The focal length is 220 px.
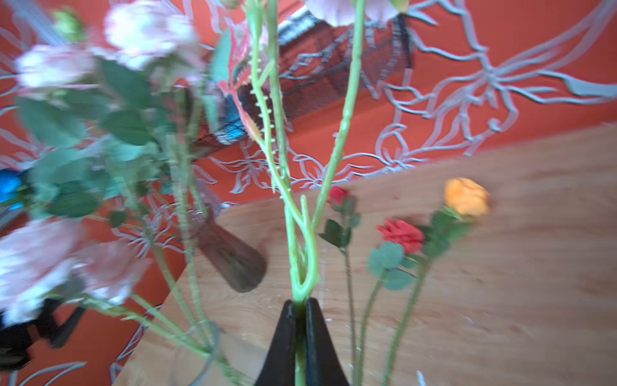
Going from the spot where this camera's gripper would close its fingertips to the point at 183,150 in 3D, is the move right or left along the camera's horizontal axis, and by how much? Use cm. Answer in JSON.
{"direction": "left", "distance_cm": 12.5}

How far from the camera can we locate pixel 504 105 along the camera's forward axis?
0.43 meters

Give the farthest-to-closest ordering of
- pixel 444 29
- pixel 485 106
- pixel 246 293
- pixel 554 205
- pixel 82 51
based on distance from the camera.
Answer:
1. pixel 246 293
2. pixel 485 106
3. pixel 444 29
4. pixel 554 205
5. pixel 82 51

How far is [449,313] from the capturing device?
1.039 ft

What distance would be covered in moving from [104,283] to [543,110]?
2.416ft

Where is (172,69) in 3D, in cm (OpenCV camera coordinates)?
(-12.6, -10.7, 21.1)

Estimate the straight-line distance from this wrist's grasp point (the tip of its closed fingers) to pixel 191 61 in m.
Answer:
0.23

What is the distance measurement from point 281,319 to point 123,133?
20.6 centimetres

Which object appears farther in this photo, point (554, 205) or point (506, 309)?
point (554, 205)

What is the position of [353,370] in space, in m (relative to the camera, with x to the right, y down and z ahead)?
(0.080, 0.261, 0.327)

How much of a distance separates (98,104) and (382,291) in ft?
1.51

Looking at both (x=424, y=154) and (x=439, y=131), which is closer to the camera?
(x=439, y=131)

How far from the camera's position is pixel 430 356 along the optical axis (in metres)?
0.29

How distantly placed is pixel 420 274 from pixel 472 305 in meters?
0.08

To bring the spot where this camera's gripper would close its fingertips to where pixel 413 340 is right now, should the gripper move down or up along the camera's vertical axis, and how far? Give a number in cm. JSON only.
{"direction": "down", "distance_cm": 16.0}

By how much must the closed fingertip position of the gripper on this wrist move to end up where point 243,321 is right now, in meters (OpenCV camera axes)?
(-0.130, 0.235, 0.393)

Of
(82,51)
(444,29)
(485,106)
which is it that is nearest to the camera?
(82,51)

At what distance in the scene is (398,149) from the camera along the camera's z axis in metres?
0.56

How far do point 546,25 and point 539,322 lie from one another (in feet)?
1.38

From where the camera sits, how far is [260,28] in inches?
3.53

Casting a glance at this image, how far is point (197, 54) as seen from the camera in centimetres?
21.3

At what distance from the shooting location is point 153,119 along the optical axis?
20.9cm

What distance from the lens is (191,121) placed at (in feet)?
0.78

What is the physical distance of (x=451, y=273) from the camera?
35.0 cm

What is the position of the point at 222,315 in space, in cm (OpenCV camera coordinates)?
(-19.2, 29.5, 52.8)

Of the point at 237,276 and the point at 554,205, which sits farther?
the point at 237,276

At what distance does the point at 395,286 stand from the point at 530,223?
0.23m
